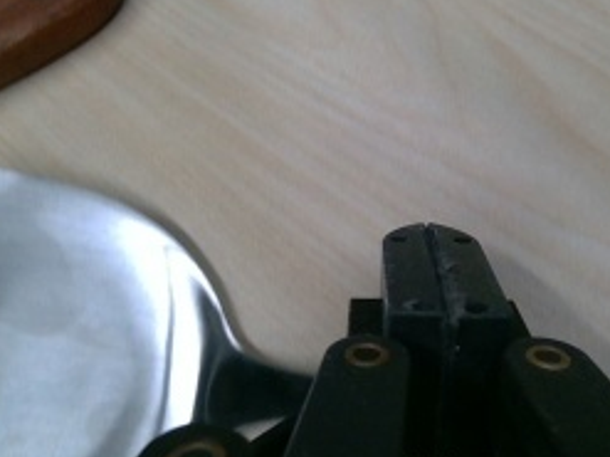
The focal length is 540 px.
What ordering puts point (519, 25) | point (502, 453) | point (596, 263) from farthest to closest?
point (519, 25) → point (596, 263) → point (502, 453)

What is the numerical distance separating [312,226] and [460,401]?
0.196 feet

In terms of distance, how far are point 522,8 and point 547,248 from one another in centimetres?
6.4

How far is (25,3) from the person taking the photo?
14.2cm

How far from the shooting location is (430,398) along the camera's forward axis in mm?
73

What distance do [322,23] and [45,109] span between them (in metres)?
0.075

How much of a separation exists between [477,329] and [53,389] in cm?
9.4

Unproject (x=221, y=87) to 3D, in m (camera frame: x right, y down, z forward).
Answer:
(-0.021, -0.036, 0.140)

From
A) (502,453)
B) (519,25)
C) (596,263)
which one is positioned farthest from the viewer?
(519,25)

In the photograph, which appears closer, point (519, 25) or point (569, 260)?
point (569, 260)

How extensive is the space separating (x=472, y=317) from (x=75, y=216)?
3.97 inches

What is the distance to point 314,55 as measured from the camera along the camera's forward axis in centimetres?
13.8

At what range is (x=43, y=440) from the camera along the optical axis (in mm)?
118

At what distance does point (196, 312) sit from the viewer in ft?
0.398

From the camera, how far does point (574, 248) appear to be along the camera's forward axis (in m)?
0.110

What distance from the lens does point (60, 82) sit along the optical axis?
149mm

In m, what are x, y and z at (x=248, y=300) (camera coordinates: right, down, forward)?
(-0.012, 0.016, 0.121)

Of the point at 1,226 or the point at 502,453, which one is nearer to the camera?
the point at 502,453

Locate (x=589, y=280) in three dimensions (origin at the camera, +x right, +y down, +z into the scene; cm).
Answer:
(6.0, 1.1, 10.7)

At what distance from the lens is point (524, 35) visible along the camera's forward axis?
0.422 ft

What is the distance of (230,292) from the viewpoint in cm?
12.2

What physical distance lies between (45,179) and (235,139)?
0.048 metres

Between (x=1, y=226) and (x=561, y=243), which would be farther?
(x=1, y=226)
